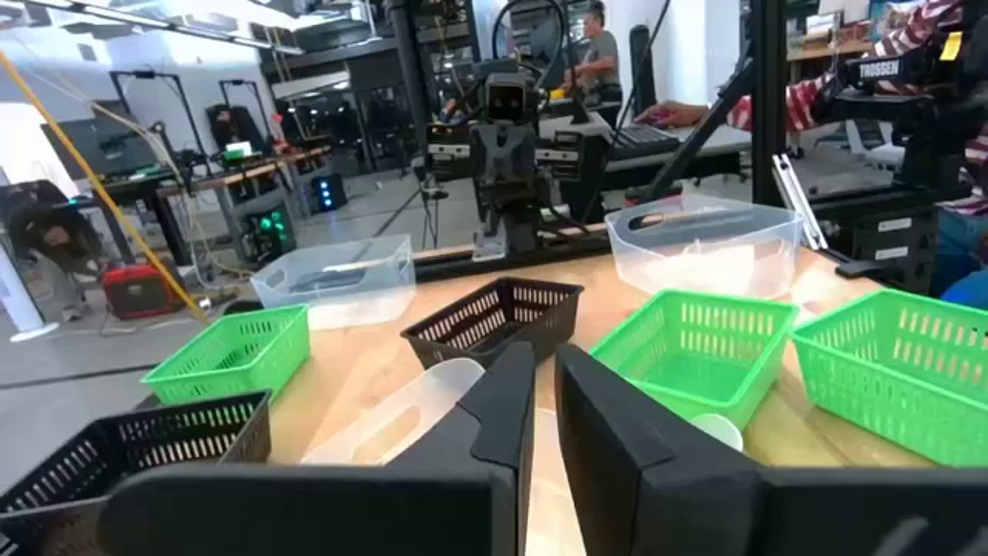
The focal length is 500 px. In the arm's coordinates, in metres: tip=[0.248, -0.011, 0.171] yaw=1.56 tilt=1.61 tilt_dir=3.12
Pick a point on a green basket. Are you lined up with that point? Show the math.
Green basket: pixel (893, 352)
Where the gripper would land, going straight down: below the picture
Offset right in the picture: about 0.266 m
Offset up in the picture: about 0.247 m
Picture right, in the arm's axes = (cos(yaw), sin(yaw)) = (cos(1.56), sin(1.56)) = (0.011, 1.000)
Picture up, in the arm's axes = (-sin(yaw), cos(yaw)) = (-1.000, 0.011)
Move = offset right * picture right + offset up * picture up = 0.266 * (0.011, 1.000) + 0.247 * (-1.000, 0.011) = (-0.244, 0.269) m
Goal = tip + move = (0.248, -0.011) + (-0.244, 0.269) = (0.004, 0.258) m
Length of the move = sqrt((-0.244)^2 + 0.269^2) = 0.363 m
Lined up (within 0.02 m)? 0.363 >= 0.02, so no
